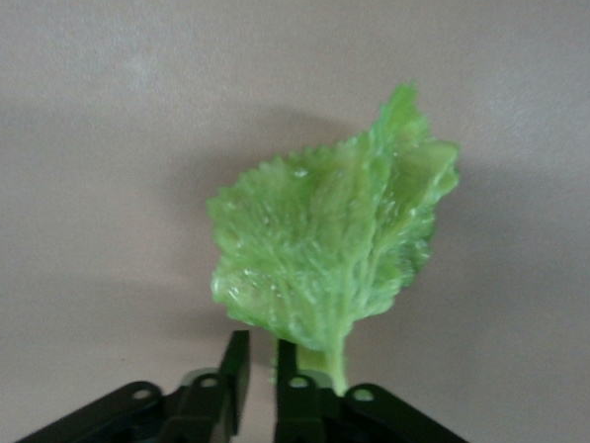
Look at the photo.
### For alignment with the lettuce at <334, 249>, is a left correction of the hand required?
No

